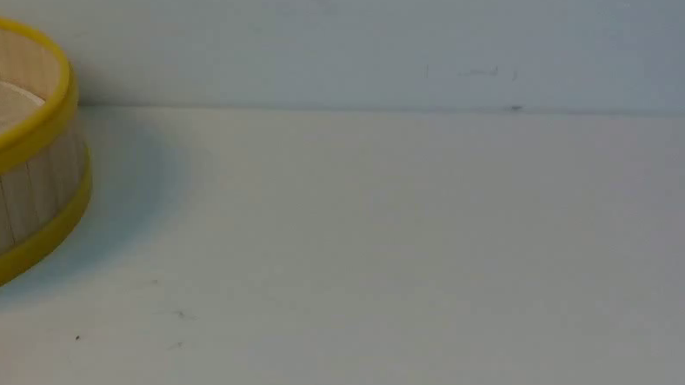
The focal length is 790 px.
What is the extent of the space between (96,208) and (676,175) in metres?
0.343

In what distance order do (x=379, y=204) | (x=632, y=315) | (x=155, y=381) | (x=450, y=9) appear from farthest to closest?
(x=450, y=9)
(x=379, y=204)
(x=632, y=315)
(x=155, y=381)

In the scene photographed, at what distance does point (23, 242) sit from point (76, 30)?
20.2cm

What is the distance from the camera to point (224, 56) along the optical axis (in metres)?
0.543

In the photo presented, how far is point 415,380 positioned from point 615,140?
0.267 m

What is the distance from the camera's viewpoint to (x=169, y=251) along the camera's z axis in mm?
406

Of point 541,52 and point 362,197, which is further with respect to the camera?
point 541,52

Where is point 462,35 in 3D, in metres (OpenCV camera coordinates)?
(0.078, -0.103, 0.539)

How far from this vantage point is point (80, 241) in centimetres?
41.2

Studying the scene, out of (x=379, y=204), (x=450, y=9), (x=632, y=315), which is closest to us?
(x=632, y=315)

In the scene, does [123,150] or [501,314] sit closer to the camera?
[501,314]

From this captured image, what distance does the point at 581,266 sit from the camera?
0.410 meters

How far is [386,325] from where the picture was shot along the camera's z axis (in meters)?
0.363

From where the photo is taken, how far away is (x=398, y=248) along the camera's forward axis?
1.369 feet

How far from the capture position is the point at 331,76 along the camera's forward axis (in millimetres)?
553

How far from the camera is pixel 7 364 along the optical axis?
1.082 ft

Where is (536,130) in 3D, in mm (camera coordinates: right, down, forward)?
(127, -40, 538)

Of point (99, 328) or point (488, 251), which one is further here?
point (488, 251)

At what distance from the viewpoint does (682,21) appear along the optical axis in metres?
0.537

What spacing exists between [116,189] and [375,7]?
0.206m

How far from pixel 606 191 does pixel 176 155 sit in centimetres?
25.9

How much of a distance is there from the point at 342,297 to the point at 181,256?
0.291 feet

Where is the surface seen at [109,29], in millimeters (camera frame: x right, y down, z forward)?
(-157, -110, 532)
